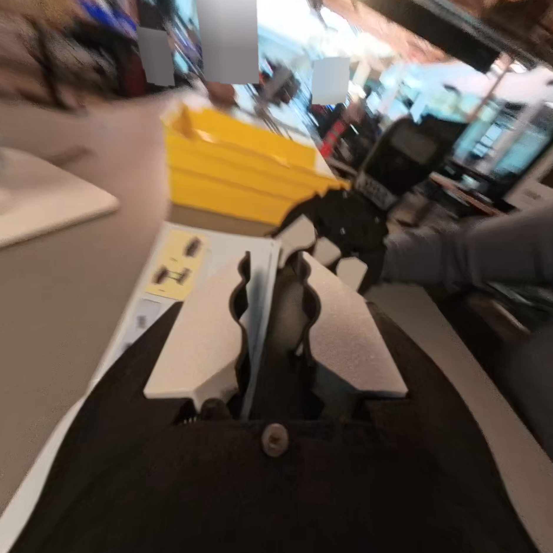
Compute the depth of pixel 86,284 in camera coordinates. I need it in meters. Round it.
0.21
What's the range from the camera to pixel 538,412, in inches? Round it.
9
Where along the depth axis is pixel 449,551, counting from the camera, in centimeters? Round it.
4
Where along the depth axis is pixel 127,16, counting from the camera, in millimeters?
2930
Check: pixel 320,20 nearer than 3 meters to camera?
Nope.
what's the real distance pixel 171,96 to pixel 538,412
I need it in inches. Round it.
53
